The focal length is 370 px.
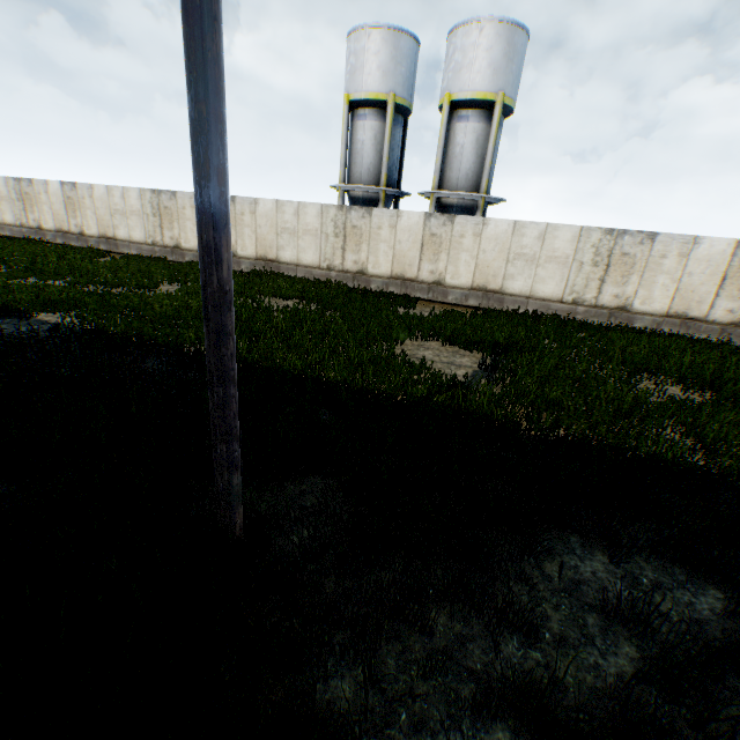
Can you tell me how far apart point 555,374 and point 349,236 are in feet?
39.3

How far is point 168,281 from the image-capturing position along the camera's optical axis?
14.7 metres

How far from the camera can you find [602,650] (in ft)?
10.0

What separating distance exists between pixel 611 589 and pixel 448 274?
46.8 ft

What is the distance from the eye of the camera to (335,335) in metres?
9.67

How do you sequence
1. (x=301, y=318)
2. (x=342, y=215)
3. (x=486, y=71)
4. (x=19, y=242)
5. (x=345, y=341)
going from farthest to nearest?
(x=19, y=242)
(x=486, y=71)
(x=342, y=215)
(x=301, y=318)
(x=345, y=341)

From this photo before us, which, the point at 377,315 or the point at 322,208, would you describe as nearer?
the point at 377,315

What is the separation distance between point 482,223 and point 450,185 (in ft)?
23.1

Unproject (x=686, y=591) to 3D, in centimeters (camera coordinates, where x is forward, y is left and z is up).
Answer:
(366, -313, -219)

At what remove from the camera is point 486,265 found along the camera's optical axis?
51.5 ft

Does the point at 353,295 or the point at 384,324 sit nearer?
the point at 384,324

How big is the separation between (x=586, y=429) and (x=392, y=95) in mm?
21333

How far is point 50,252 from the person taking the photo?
1808 centimetres

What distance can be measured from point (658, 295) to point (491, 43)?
14.4 metres

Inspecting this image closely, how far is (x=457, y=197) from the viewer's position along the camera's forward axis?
2023 cm

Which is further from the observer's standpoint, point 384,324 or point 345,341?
point 384,324

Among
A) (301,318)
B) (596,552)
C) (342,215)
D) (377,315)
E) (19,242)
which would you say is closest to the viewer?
(596,552)

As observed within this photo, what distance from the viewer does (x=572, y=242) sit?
14422 millimetres

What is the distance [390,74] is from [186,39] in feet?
74.7

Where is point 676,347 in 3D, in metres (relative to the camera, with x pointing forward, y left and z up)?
(11.77, -9.76, 0.72)

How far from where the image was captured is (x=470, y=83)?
18.6 meters

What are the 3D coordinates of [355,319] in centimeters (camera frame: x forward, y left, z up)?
(1157, 45, 157)

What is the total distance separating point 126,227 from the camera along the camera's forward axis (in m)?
21.4
